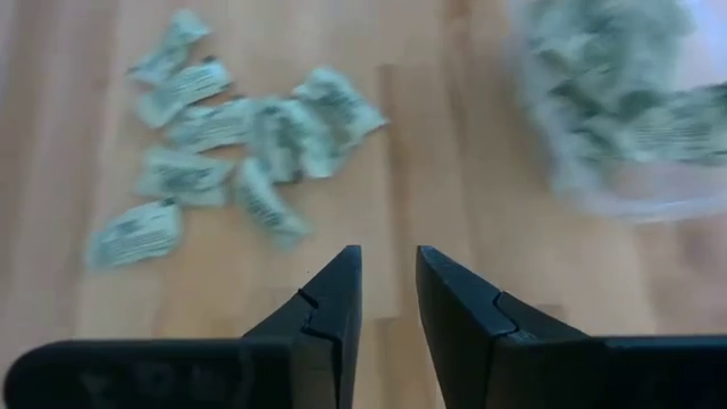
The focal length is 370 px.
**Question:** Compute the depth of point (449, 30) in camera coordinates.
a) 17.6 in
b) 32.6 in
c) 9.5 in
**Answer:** c

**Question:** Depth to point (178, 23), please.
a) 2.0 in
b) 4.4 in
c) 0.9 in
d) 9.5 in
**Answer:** d

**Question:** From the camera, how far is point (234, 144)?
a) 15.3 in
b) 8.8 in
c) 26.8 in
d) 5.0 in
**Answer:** b

